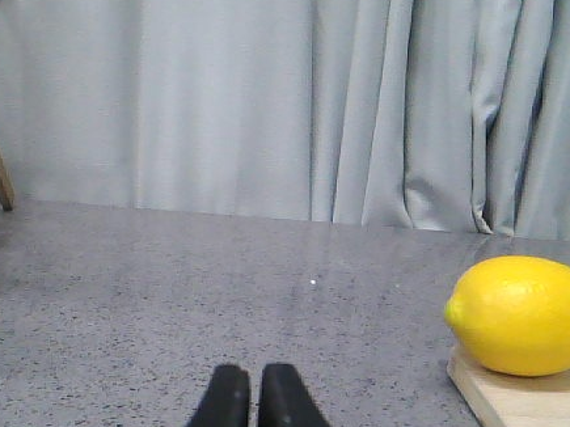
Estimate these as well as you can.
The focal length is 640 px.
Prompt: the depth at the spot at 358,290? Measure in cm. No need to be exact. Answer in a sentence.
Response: It's about 53 cm away.

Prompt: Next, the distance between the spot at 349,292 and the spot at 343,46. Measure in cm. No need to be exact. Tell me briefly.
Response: About 30 cm apart.

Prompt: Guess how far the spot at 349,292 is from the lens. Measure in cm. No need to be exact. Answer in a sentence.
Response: The spot at 349,292 sits about 52 cm away.

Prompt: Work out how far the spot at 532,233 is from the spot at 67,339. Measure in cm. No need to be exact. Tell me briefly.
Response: Approximately 55 cm.

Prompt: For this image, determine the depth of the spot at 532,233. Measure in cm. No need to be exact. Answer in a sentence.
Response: Its depth is about 75 cm.

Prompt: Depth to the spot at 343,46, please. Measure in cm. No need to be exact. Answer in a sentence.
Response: The camera is 69 cm from the spot at 343,46.

